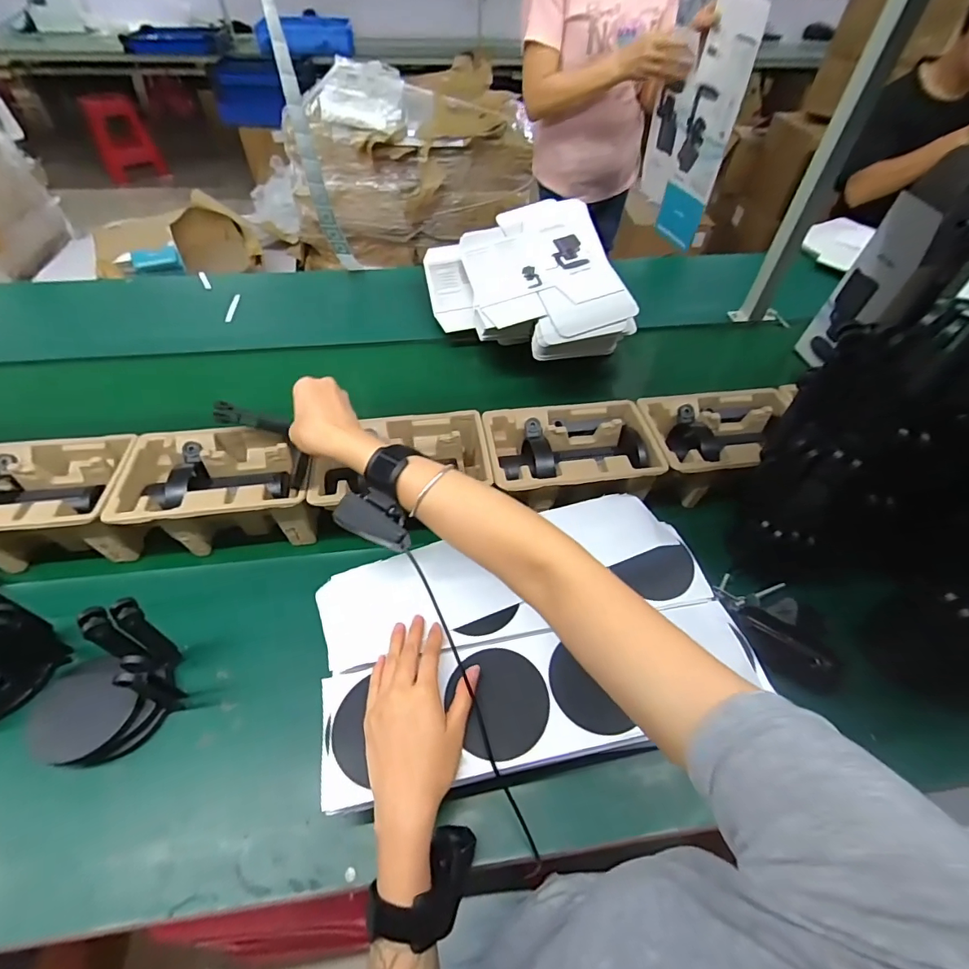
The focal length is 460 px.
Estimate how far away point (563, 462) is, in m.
0.609
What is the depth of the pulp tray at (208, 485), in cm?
61.9
